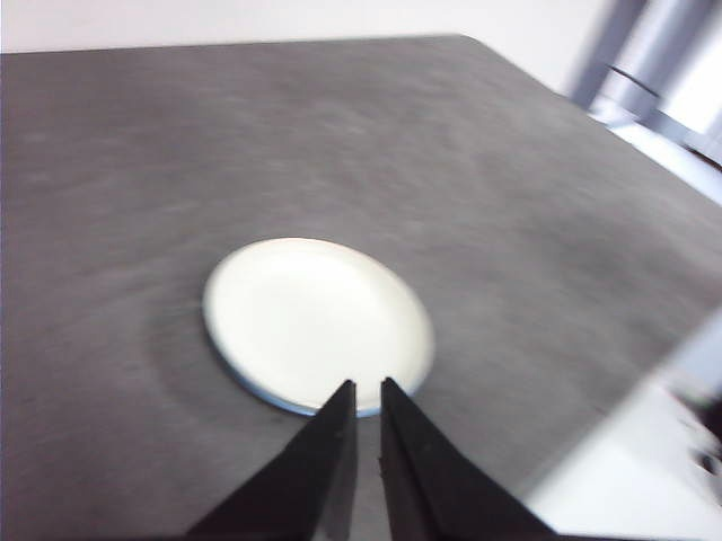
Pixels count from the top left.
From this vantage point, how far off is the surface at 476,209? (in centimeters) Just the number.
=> 71.5
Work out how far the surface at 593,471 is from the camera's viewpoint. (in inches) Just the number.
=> 18.2
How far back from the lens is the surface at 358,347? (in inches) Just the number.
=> 19.2
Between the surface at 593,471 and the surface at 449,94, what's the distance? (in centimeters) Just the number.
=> 71.3
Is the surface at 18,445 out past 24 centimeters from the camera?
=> Yes.
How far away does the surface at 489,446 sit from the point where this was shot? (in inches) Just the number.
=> 17.9
